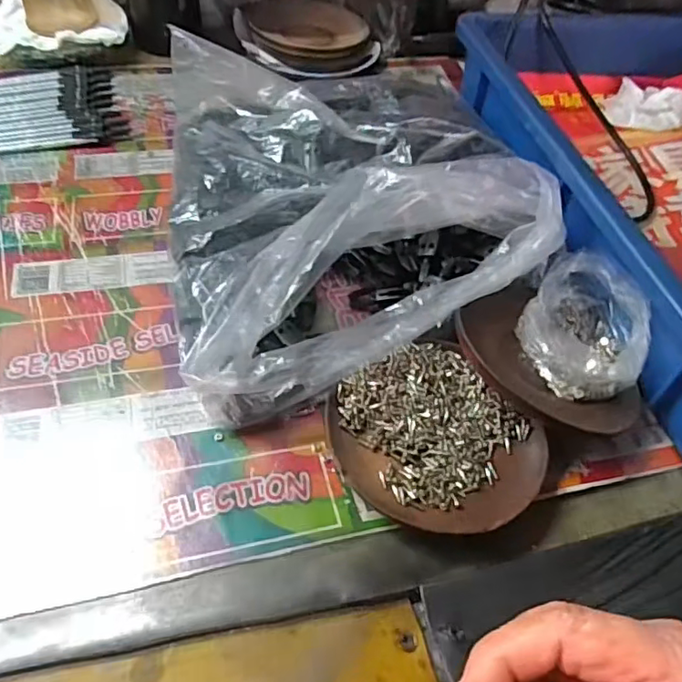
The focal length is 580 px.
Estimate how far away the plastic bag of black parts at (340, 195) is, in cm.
38.6
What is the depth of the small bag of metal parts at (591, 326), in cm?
34.6
